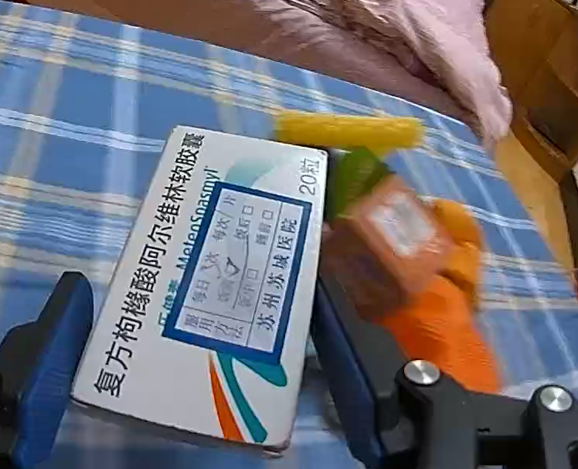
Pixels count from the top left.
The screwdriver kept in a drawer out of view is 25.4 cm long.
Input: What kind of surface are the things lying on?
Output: They are on a blue checked cloth with white and yellowish lines.
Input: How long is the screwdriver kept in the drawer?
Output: The screwdriver is 25.4 cm long.
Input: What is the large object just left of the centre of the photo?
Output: A white medicine box
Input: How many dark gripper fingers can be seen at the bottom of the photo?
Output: There are two gripper fingers.
Input: From where this photo was taken, how far away is the white medicine box located at (219, 260)? Round it.
Output: Measured from the camera, the white medicine box located at (219, 260) is 12 centimeters away.
Input: How far back is the spot at (21, 11) relative to the spot at (279, 314), as seen by the camera? Round it.
Output: The distance from the camera to the spot at (21, 11) exceeds that to the spot at (279, 314) by 16 centimeters.
